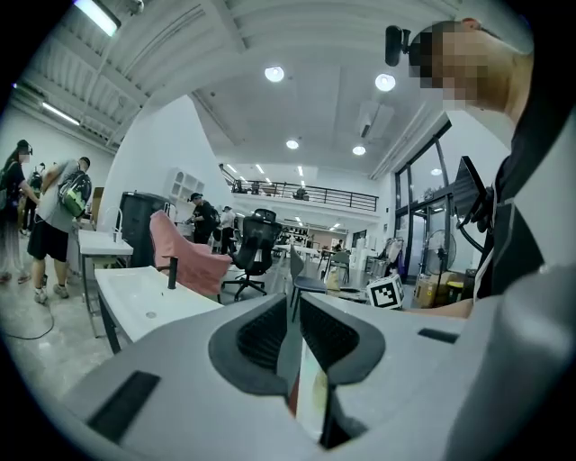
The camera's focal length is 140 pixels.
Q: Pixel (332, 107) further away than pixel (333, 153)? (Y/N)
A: N.
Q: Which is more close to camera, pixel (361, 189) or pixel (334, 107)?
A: pixel (334, 107)
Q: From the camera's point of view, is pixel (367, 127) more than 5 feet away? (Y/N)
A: Y.
